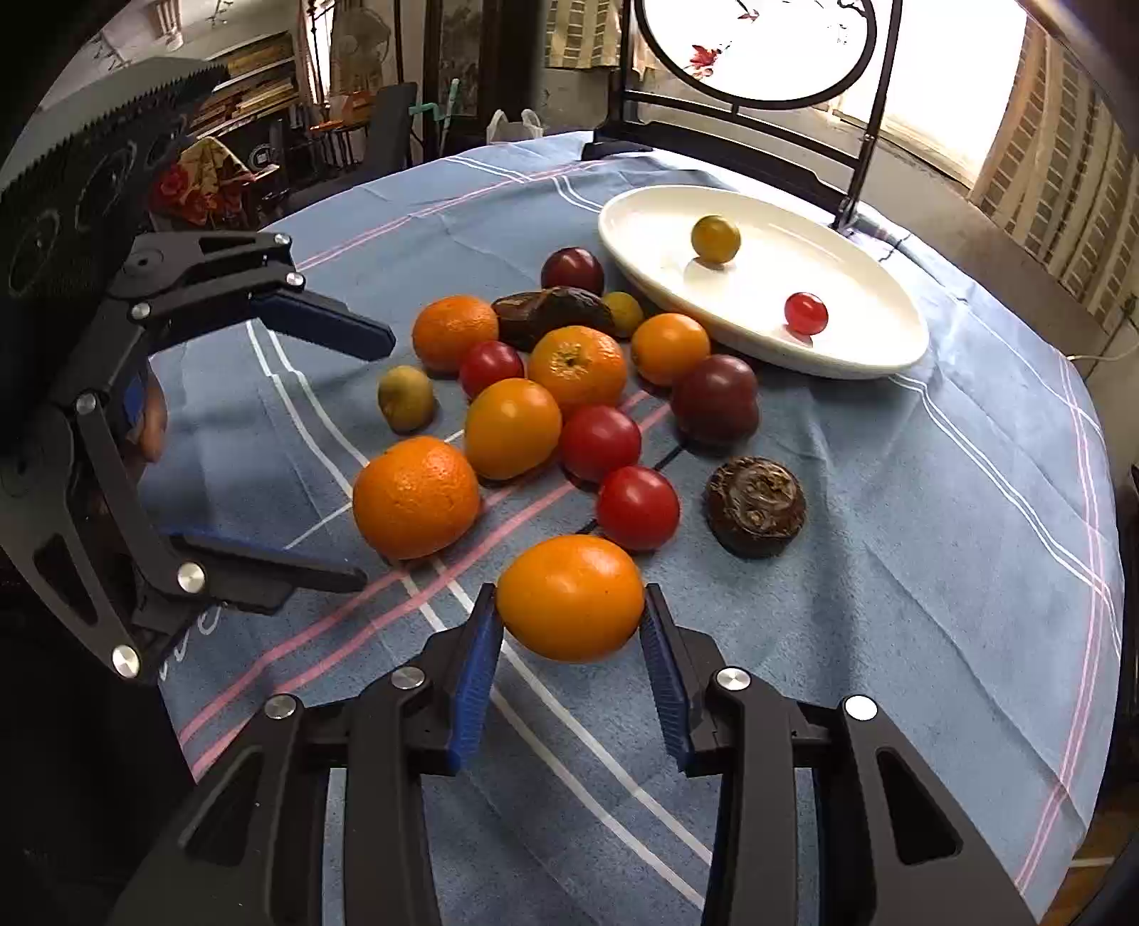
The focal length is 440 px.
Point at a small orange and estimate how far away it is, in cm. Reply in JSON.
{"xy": [569, 600], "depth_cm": 10.2}
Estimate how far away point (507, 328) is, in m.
0.218
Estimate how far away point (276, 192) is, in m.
2.212
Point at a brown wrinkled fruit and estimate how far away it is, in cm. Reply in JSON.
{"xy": [757, 506], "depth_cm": 15.6}
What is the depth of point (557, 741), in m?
0.121
